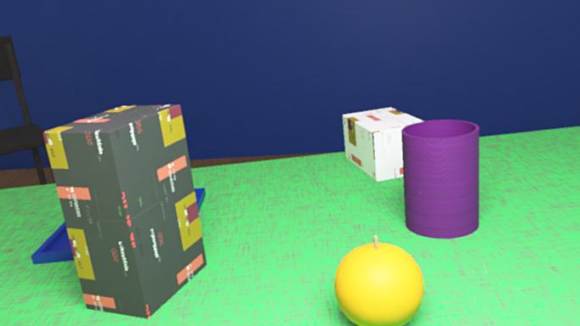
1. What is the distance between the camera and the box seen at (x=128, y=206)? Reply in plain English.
Looks like 417 mm.
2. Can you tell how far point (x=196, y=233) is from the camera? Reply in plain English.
Estimated at 505 mm.
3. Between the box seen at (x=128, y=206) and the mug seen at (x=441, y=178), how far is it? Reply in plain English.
Looks like 283 mm.
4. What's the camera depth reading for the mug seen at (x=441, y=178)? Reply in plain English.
Approximately 505 mm.
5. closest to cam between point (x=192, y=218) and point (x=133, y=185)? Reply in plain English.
Point (x=133, y=185), I think.
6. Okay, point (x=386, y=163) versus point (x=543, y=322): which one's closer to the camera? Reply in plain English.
Point (x=543, y=322) is nearer.
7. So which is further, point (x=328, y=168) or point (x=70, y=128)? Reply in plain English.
Point (x=328, y=168) is the farther one.
